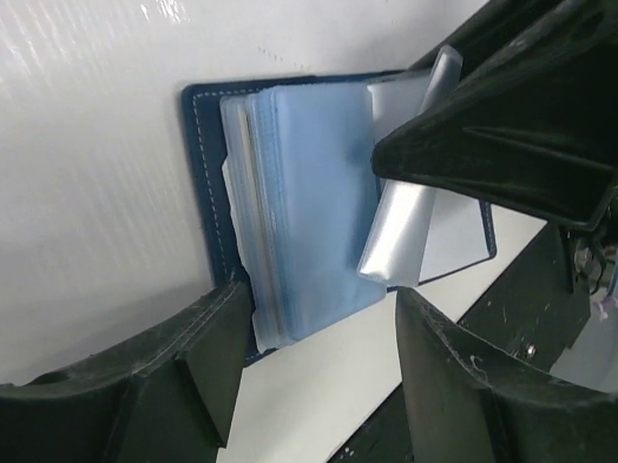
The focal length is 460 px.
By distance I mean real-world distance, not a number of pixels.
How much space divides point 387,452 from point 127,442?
21.4 cm

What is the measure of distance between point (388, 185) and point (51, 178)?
0.385ft

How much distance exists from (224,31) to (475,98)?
8.8cm

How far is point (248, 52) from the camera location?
0.554ft

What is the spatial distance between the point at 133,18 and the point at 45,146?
1.85 inches

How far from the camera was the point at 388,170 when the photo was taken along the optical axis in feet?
0.563

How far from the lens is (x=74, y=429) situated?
0.174 ft

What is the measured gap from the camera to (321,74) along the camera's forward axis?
0.192m

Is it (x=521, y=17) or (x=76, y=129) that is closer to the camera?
(x=76, y=129)

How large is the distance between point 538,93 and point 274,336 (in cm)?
12.4

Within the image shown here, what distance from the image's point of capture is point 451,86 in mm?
184

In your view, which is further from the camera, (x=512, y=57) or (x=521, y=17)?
(x=521, y=17)

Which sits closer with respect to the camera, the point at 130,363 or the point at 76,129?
the point at 130,363

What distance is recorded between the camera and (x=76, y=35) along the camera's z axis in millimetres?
134

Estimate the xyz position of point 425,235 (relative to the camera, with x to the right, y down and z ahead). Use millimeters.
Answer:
(51, 2, 201)

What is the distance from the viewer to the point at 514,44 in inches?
5.60

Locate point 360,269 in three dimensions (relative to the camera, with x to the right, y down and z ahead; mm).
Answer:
(21, 16, 189)

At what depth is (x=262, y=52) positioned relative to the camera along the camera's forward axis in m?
0.173

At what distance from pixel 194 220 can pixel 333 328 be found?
0.085m

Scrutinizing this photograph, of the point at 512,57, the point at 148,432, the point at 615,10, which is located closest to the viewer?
the point at 148,432

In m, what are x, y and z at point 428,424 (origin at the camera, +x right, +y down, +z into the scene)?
(0.024, 0.039, 0.090)

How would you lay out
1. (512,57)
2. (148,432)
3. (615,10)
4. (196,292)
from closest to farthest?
(148,432) < (615,10) < (512,57) < (196,292)

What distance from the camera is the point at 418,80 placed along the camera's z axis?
0.194m
